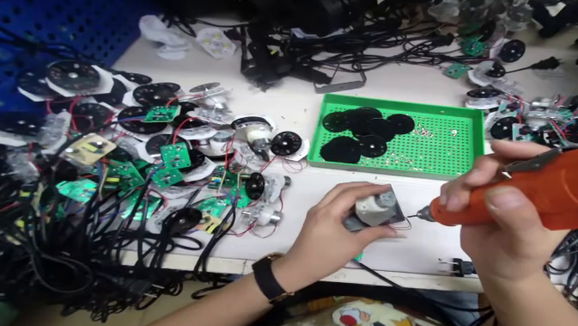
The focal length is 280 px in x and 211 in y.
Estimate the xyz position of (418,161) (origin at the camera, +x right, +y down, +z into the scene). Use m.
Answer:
(0.189, -0.003, 0.374)

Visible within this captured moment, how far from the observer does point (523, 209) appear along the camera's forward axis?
4.59 inches

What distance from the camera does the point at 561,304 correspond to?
0.178 m

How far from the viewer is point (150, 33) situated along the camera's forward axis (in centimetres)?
51.4

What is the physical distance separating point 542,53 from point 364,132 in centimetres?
43.2

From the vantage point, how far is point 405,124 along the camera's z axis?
39.6 cm

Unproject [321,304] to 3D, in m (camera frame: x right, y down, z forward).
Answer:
(0.037, 0.209, 0.308)

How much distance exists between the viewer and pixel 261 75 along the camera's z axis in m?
0.463

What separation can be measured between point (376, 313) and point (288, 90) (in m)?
0.420

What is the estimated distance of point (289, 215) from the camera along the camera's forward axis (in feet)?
1.260

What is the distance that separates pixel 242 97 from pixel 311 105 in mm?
117

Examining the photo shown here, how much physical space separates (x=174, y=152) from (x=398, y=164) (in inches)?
11.48

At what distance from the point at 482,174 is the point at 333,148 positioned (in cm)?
26.0

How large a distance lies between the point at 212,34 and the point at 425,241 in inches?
21.03

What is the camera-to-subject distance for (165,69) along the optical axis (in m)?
0.541

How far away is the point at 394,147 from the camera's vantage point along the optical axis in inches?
15.31

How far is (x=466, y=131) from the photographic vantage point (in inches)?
15.04

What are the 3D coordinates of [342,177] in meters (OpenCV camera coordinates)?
(0.078, 0.027, 0.388)
